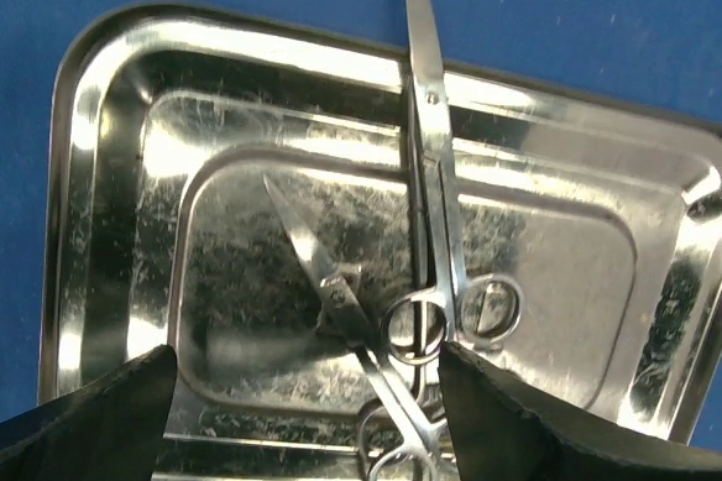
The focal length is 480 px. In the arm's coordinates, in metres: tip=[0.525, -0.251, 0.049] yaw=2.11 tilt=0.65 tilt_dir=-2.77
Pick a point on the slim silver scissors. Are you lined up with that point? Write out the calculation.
Slim silver scissors: at (420, 434)
Spot straight below the gripper: (301, 326)
Gap right in the image: about 0.045 m
Gap up in the image: about -0.043 m
Image right, in the arm's axes = (cos(yaw), sin(yaw)) = (cos(2.11), sin(2.11)) = (-0.513, 0.858)
Image up, in the arm's axes = (-sin(yaw), cos(yaw)) = (-0.858, -0.513)
Move = gap right * image right + gap up * image up = 0.045 * (-0.513, 0.858) + (-0.043) * (-0.858, -0.513) = (0.014, 0.061) m
Target = tip + move = (0.525, -0.251) + (0.014, 0.061) = (0.539, -0.190) m
Length of the move = sqrt(0.014^2 + 0.061^2) = 0.063 m
Lined up (within 0.02 m)? 0.063 >= 0.02, so no
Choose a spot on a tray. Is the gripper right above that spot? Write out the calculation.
Tray: at (591, 199)
Spot straight below the gripper: (301, 326)
Gap right in the image: about 0.108 m
Gap up in the image: about 0.046 m
Image right, in the arm's axes = (cos(yaw), sin(yaw)) = (cos(2.11), sin(2.11)) = (-0.513, 0.858)
Image up, in the arm's axes = (-sin(yaw), cos(yaw)) = (-0.858, -0.513)
Move = gap right * image right + gap up * image up = 0.108 * (-0.513, 0.858) + 0.046 * (-0.858, -0.513) = (-0.095, 0.069) m
Target = tip + move = (0.525, -0.251) + (-0.095, 0.069) = (0.430, -0.182) m
Length of the move = sqrt((-0.095)^2 + 0.069^2) = 0.117 m
Lined up (within 0.02 m)? 0.117 >= 0.02, so no
